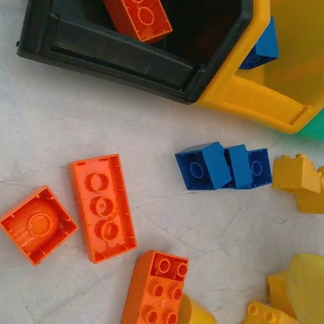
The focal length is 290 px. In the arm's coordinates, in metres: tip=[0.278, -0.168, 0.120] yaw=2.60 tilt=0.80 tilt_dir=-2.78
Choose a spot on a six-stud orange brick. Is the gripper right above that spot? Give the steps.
Six-stud orange brick: at (156, 293)
Where the gripper would land: (59, 242)
Gap right in the image ≈ 0.064 m
Gap up in the image ≈ -0.037 m
Image right, in the arm's axes = (cos(yaw), sin(yaw)) = (cos(2.60), sin(2.60)) = (-0.857, 0.516)
Image up, in the arm's axes = (-sin(yaw), cos(yaw)) = (-0.516, -0.857)
Move = gap right * image right + gap up * image up = 0.064 * (-0.857, 0.516) + (-0.037) * (-0.516, -0.857) = (-0.036, 0.065) m
Goal = tip + move = (0.278, -0.168) + (-0.036, 0.065) = (0.242, -0.103) m
Distance to move = sqrt((-0.036)^2 + 0.065^2) = 0.074 m
Lined up (within 0.02 m)? 0.074 >= 0.02, so no
